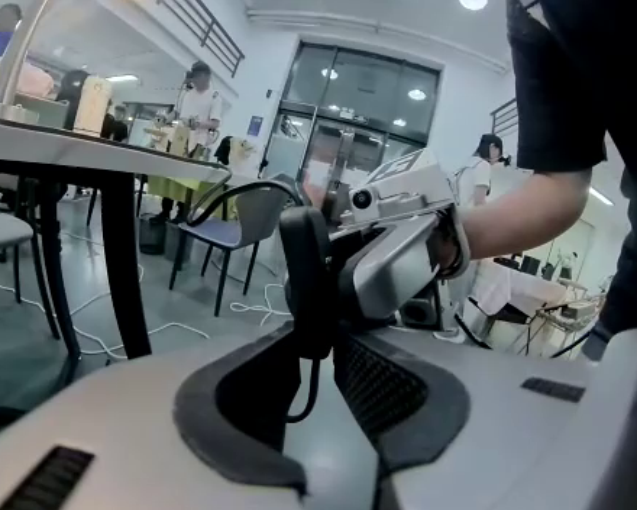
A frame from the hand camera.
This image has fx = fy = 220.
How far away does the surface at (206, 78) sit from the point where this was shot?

~152.3 centimeters

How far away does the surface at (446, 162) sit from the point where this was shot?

~388.4 centimeters

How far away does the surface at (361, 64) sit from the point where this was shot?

~386.2 centimeters

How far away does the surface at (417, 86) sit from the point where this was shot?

~383.8 centimeters

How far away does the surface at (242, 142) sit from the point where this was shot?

~401.6 centimeters

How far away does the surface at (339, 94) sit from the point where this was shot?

~409.4 centimeters

